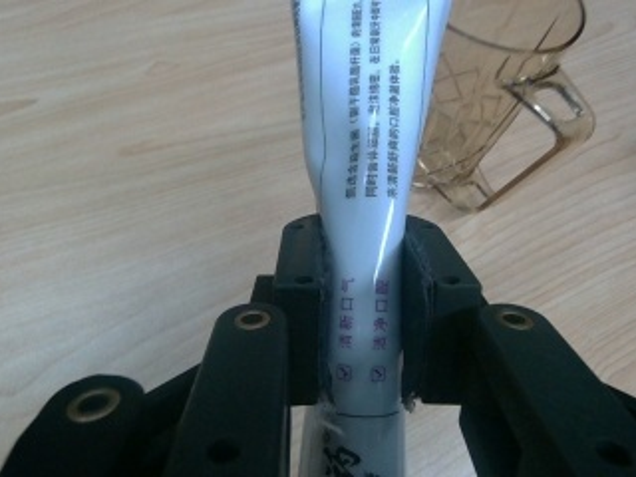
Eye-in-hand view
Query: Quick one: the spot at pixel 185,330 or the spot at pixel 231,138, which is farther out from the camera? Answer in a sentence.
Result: Ranking the spot at pixel 231,138 and the spot at pixel 185,330 by depth, the farther comes out as the spot at pixel 231,138.
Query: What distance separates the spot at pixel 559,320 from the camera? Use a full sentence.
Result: The distance between the camera and the spot at pixel 559,320 comes out to 0.226 m.
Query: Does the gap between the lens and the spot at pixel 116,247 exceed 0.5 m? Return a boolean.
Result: false
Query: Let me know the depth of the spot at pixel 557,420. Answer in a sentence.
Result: The estimated depth of the spot at pixel 557,420 from the camera is 0.052 m.
